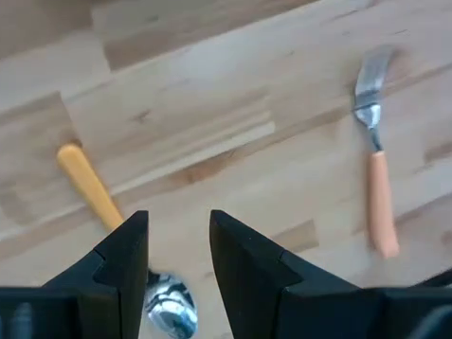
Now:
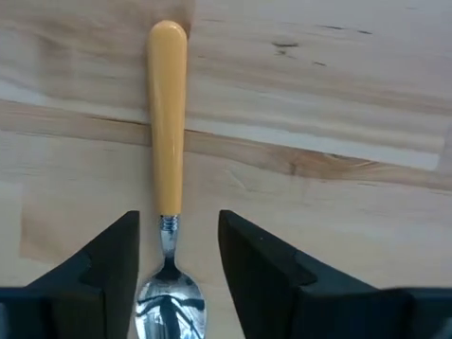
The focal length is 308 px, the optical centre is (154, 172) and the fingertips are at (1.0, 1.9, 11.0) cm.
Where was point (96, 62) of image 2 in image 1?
[35, 190]
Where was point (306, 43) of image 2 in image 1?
[154, 107]
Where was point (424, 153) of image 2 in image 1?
[263, 125]
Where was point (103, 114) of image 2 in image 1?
[59, 215]
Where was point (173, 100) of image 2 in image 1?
[94, 186]
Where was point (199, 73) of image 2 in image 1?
[103, 161]
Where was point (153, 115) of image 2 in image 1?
[88, 200]
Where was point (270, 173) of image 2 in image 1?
[179, 189]
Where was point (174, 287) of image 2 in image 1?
[159, 286]
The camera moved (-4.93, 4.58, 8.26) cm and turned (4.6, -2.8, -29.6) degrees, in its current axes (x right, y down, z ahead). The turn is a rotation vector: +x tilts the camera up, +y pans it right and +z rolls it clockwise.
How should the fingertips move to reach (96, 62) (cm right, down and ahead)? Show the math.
Same point in image 1: (35, 190)
Lens distortion: small
With the camera's turn undone = (35, 190) rotated by (-4.6, 2.8, 29.6) degrees = (52, 157)
Disparity in y = 157 - 62 = 95 px
Pixels from centre = 157 - 172 = -15 px
Depth = (focal length · move down - pixels from centre · move ahead) / disparity = (308 · 4.58 - (-15) · 8.26) / 95 = (1410.64 - (-123.9)) / 95 = 1534.54 / 95 = 16.2 cm
Right of the camera = (x - centre x) · depth / focal length = (96 - 154) · 16.2 / 308 = -3.1 cm
Down from the camera = (y - centre y) · depth / focal length = (62 - 172) · 16.2 / 308 = -5.8 cm
From the fingertips = (right, down, depth) - fingertips = (-3.1, -5.8, 16.2) - (1.0, 1.9, 11.0) = (-4.1, -7.7, 5.2) cm
Between the fingers? no
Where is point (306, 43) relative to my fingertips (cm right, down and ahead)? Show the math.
Same point in image 1: (154, 107)
Lens distortion: small
With the camera's turn undone = (154, 107) rotated by (-4.6, 2.8, 29.6) degrees = (194, 143)
Disparity in x = 194 - 306 = -112 px
Pixels from centre = 194 - 154 = 40 px
Depth = (focal length · move right - pixels from centre · move ahead) / disparity = (308 · (-4.93) - 40 · 8.26) / (-112) = (-1518.44 - 330.4) / (-112) = -1848.84 / (-112) = 16.5 cm
Right of the camera = (x - centre x) · depth / focal length = (306 - 154) · 16.5 / 308 = 8.1 cm
Down from the camera = (y - centre y) · depth / focal length = (43 - 172) · 16.5 / 308 = -6.9 cm
From the fingertips = (right, down, depth) - fingertips = (8.1, -6.9, 16.5) - (1.0, 1.9, 11.0) = (7.1, -8.8, 5.5) cm
Between the fingers? no
